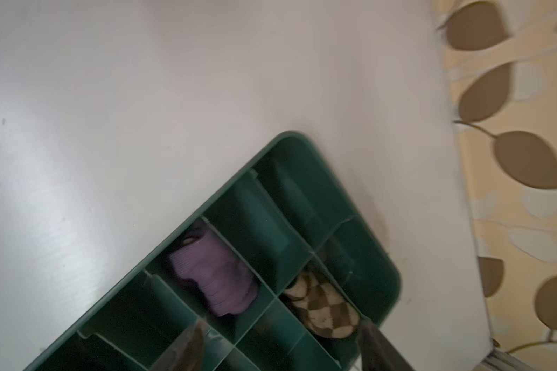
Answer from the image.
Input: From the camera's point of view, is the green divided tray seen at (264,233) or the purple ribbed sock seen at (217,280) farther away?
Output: green divided tray
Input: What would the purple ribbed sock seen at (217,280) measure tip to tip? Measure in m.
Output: 0.097
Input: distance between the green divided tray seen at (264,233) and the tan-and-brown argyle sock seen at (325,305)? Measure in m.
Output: 0.111
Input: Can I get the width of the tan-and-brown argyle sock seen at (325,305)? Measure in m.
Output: 0.055
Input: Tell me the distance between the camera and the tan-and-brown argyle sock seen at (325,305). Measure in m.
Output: 0.273
